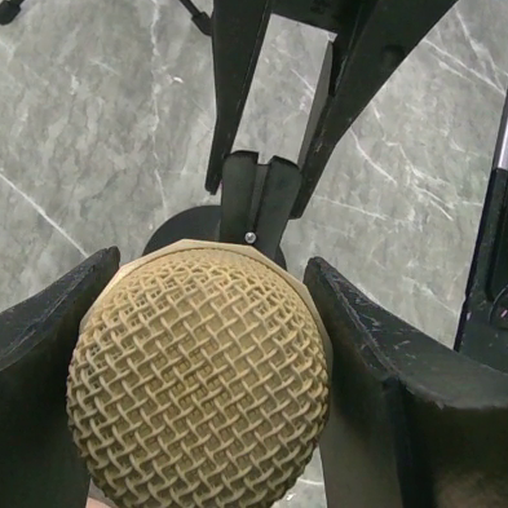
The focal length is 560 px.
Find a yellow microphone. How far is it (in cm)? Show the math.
Pixel: (198, 385)
Opposite edges: (69, 373), (330, 373)
Apparent size = 330 − 69 = 261 px
Physical size ≈ 4.5 cm
Depth = focal length × physical size / apparent size = 560 × 4.5 / 261 = 9.7 cm
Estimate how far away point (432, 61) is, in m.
0.512
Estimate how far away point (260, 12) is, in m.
0.169
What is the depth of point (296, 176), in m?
0.205
